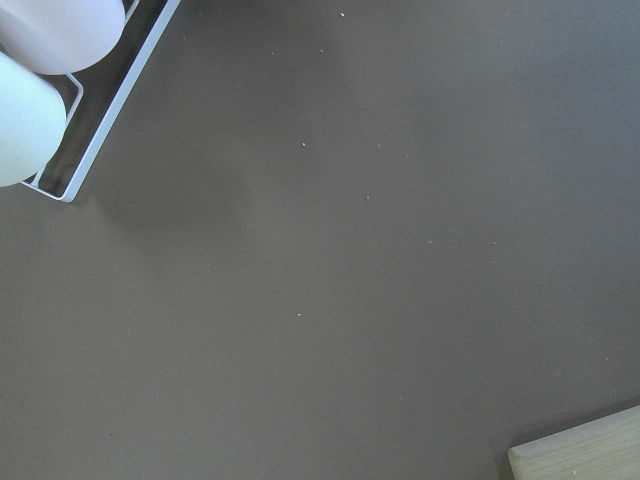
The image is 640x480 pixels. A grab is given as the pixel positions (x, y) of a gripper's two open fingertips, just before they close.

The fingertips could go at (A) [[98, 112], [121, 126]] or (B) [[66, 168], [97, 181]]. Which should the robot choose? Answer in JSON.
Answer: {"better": "A", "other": "off_balance"}

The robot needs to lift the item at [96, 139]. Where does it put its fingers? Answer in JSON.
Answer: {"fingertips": [[98, 104], [128, 118]]}

